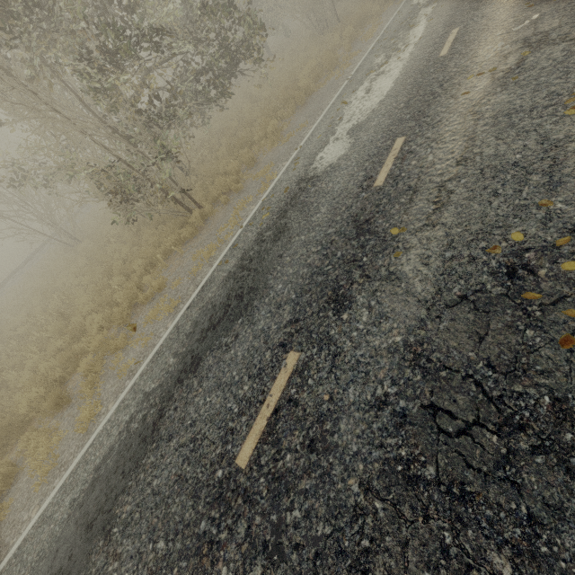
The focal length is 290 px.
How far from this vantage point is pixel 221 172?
1179 centimetres

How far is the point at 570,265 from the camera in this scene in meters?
2.89

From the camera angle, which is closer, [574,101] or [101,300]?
[574,101]

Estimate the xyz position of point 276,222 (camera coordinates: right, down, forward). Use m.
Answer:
(-0.26, -1.51, 6.65)

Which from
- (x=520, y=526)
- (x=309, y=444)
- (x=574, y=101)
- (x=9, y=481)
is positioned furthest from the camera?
(x=9, y=481)

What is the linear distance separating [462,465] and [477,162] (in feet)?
13.8

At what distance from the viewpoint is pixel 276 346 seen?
13.9 ft

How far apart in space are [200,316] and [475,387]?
15.8 ft

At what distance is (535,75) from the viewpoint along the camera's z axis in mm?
4984

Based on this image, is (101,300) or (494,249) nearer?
(494,249)

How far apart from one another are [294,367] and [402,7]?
16729 millimetres

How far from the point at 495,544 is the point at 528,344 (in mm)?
1638

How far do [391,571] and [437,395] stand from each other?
144 cm

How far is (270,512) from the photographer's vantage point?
115 inches

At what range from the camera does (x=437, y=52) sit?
7578 mm

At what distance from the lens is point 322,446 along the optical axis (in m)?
3.04

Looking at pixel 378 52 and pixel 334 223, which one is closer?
pixel 334 223

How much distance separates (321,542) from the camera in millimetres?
2555

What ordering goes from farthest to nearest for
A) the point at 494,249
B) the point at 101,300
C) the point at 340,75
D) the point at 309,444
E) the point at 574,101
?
the point at 340,75, the point at 101,300, the point at 574,101, the point at 494,249, the point at 309,444

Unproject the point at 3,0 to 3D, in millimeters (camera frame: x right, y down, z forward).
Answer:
(-5927, -5983, 5992)

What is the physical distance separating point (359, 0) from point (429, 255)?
23209 millimetres

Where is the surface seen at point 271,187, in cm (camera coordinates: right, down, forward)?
(-45, -286, 821)

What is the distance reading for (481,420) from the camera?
8.25ft
